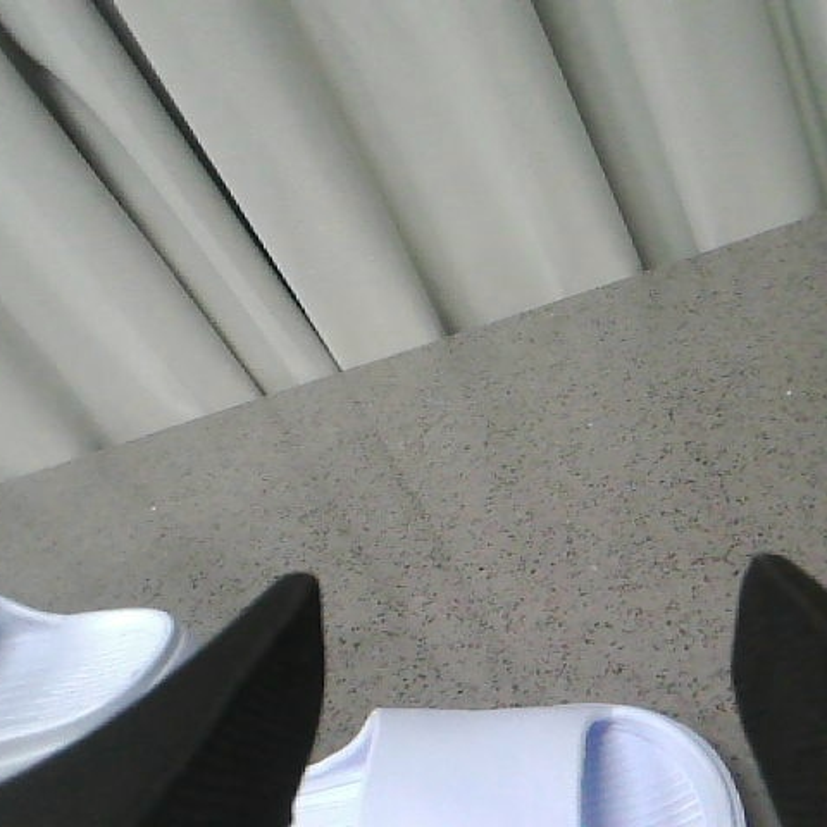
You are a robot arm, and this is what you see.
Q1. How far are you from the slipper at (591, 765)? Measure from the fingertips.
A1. 8.3in

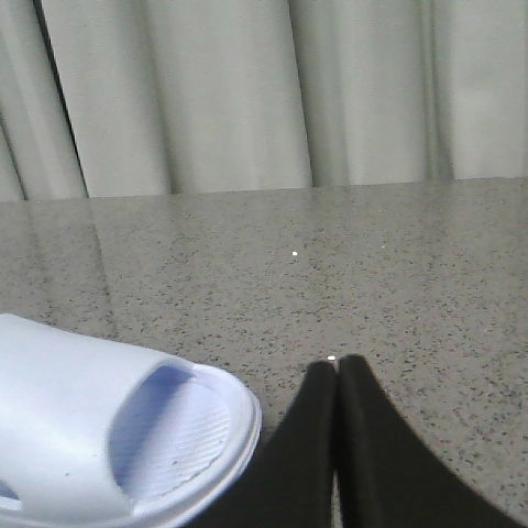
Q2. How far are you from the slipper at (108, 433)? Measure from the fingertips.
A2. 4.5in

